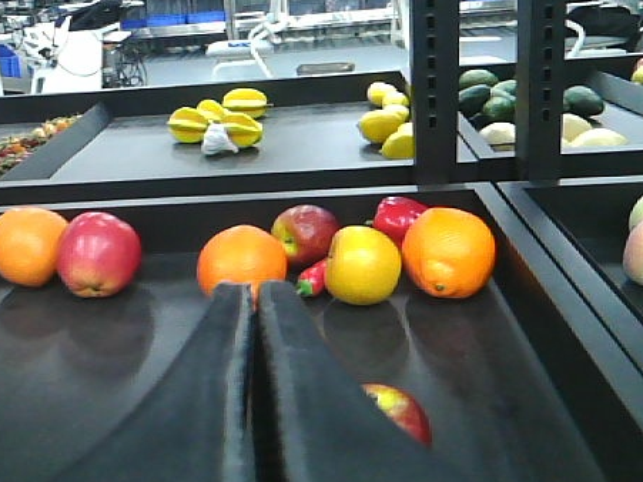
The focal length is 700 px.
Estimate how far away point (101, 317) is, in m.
0.769
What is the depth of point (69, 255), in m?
0.786
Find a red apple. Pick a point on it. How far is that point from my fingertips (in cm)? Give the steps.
Where the fingertips would meet: at (251, 335), depth ≈ 12.0 cm
Red apple: at (99, 261), depth ≈ 77.8 cm
Ahead = object depth - fingertip depth = 77.8 - 12.0 = 65.8 cm
Right of the fingertips ≈ -16.7 cm
Down from the fingertips ≈ 8.2 cm
Straight-line distance = √(ahead² + right² + down²) = √(65.8² + (-16.7)² + 8.2²) = 68.4 cm
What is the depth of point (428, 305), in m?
0.731
